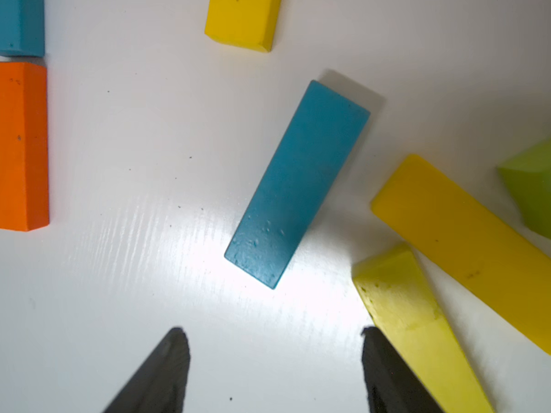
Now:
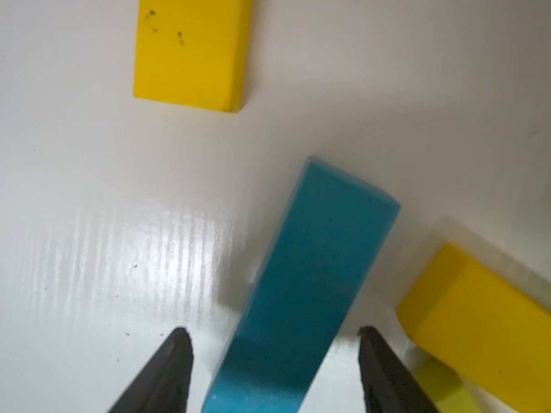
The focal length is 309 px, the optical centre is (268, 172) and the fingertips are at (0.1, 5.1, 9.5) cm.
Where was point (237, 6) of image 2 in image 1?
out of view
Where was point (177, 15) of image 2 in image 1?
out of view
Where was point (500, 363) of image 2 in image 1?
[436, 234]
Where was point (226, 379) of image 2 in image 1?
[242, 231]
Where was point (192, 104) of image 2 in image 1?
[240, 45]
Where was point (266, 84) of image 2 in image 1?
[290, 35]
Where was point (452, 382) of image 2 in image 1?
[400, 245]
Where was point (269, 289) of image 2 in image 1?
[275, 167]
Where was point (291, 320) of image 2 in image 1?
[289, 192]
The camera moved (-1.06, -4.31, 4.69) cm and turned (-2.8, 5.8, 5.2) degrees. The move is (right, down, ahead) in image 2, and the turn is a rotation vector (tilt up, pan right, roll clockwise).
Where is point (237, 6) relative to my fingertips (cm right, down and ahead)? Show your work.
In image 1: out of view, so can't triangulate
Depth by eye ≈ 8.7 cm
Right of the camera ≈ -0.9 cm
Down from the camera ≈ -4.3 cm
Offset = (right, down, depth) - fingertips = (-0.9, -4.3, 8.7) - (0.1, 5.1, 9.5) = (-1.0, -9.4, -0.8) cm
Would the fingertips close on that exact spot? no
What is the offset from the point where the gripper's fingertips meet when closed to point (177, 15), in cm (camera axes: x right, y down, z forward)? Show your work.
In image 1: out of view, so can't triangulate
Depth by eye ≈ 8.7 cm
Right of the camera ≈ -2.6 cm
Down from the camera ≈ -4.1 cm
Offset = (right, down, depth) - fingertips = (-2.6, -4.1, 8.7) - (0.1, 5.1, 9.5) = (-2.7, -9.2, -0.8) cm
Would the fingertips close on that exact spot? no
